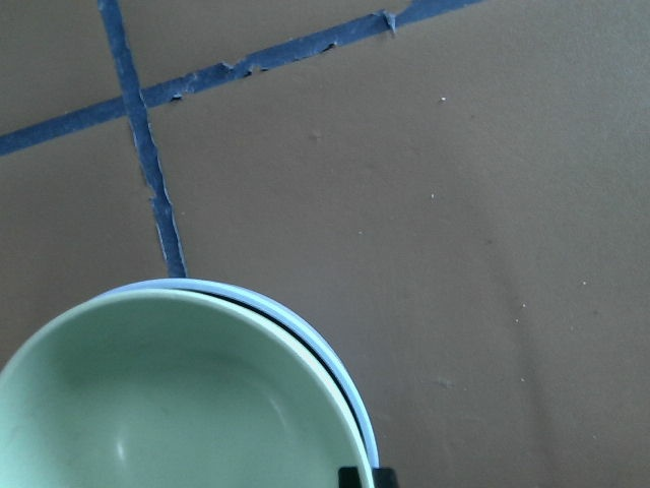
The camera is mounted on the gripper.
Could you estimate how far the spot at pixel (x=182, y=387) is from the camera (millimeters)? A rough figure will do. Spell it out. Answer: one hundred eighty-nine millimetres
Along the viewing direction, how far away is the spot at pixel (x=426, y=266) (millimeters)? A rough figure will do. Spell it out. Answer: two hundred fourteen millimetres
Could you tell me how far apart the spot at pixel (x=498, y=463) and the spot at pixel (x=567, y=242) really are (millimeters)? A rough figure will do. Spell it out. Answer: one hundred three millimetres
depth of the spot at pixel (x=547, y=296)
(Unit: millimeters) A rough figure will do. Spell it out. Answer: two hundred eight millimetres
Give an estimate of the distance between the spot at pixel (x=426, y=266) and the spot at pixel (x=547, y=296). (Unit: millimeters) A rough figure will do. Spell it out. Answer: fifty-five millimetres
